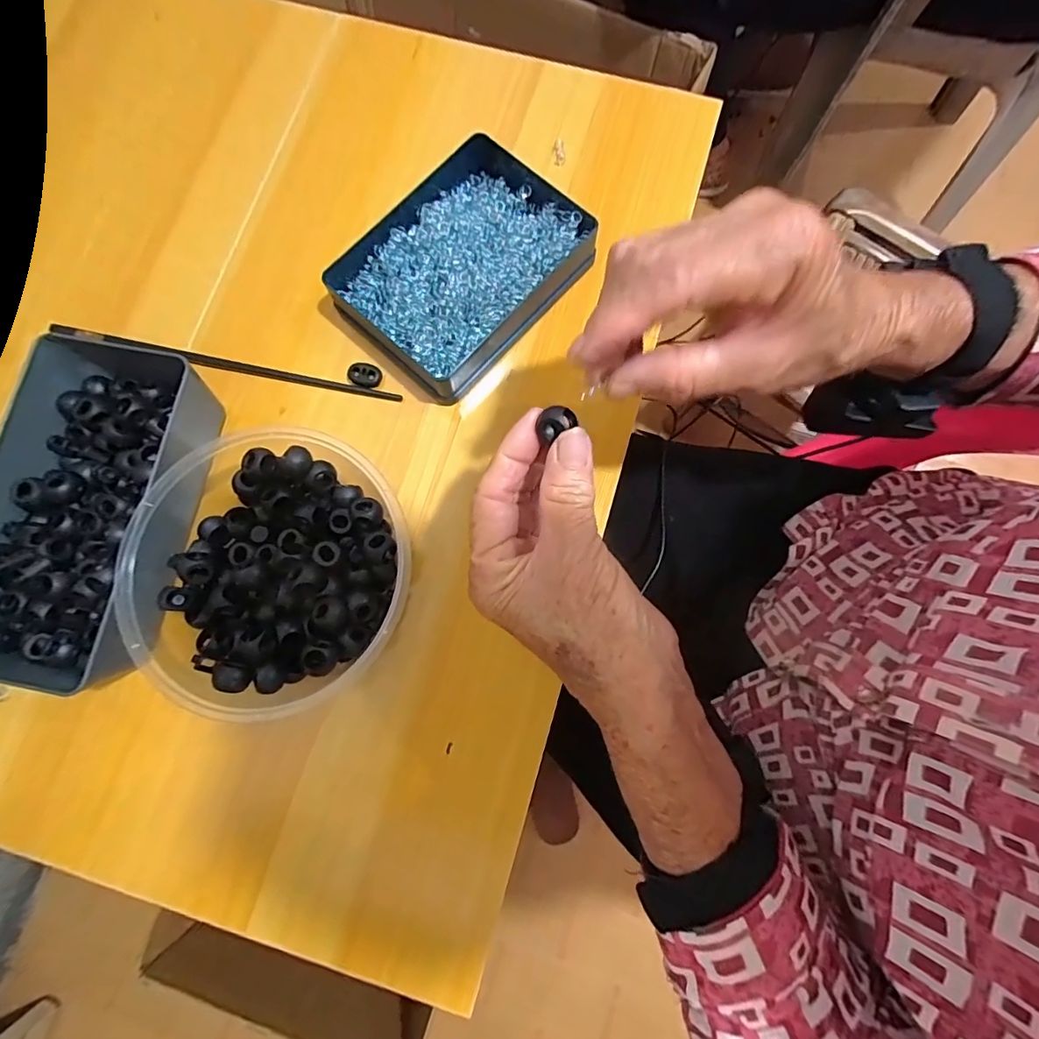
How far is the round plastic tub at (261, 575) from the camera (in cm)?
27.4
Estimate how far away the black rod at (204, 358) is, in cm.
32.7
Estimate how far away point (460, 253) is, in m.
0.31
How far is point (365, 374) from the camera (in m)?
0.32
